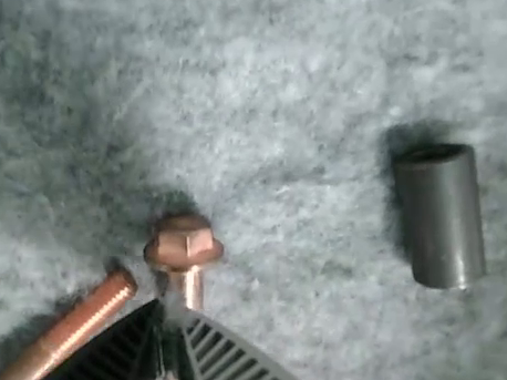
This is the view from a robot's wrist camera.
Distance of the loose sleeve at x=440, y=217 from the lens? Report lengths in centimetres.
12.3

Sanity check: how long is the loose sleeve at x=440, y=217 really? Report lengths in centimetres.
3.7

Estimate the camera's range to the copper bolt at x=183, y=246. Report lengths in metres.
0.124

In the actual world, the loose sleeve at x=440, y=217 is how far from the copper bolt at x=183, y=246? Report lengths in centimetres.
6.3

